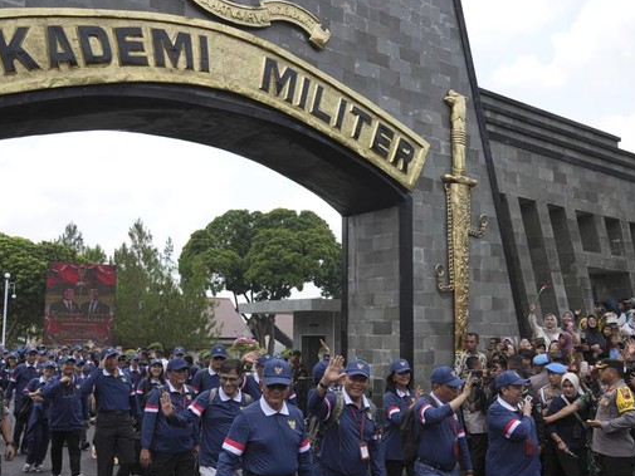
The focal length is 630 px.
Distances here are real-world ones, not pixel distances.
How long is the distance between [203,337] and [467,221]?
981 inches

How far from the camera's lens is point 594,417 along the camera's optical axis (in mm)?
7762

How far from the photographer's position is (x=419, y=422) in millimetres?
6486

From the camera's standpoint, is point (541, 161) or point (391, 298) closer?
point (391, 298)

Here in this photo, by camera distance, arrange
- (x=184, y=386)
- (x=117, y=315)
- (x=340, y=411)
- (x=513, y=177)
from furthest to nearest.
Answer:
(x=117, y=315), (x=513, y=177), (x=184, y=386), (x=340, y=411)

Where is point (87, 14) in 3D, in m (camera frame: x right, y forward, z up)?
(-3.32, 8.96, 3.23)

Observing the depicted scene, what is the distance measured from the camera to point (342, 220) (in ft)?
45.8

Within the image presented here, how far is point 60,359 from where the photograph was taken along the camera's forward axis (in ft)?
57.2

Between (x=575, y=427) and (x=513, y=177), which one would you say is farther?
(x=513, y=177)

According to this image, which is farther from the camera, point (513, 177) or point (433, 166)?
point (513, 177)

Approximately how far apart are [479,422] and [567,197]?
44.9ft

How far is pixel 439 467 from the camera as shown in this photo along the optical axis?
6353mm

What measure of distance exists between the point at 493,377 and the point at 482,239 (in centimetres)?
463

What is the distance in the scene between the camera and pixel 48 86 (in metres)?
8.59

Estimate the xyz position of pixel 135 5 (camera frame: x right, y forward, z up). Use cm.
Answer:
(-280, 957, 358)

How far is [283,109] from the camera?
35.4ft

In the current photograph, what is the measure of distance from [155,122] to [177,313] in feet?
82.0

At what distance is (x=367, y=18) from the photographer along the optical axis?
12.6m

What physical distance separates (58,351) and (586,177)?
19.3m

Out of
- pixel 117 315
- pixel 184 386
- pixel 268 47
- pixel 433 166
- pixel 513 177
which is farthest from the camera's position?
pixel 117 315

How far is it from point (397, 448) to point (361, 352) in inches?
216

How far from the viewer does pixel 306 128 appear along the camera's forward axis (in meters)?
11.1

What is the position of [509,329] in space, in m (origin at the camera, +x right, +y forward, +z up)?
(4.07, 13.58, -1.95)
